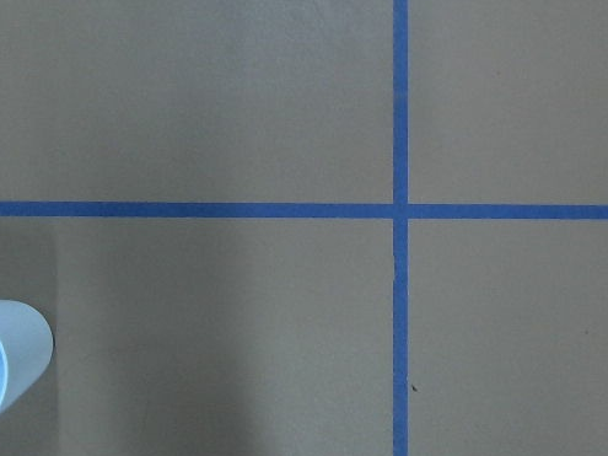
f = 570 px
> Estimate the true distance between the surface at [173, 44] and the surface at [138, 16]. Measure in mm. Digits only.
32
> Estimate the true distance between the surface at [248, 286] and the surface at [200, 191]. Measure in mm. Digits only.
73
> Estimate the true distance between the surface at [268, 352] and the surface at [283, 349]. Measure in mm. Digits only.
10
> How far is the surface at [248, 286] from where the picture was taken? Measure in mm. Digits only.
386
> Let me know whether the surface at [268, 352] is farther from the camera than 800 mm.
No.
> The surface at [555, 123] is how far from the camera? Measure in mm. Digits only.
391
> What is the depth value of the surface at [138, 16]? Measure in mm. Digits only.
391
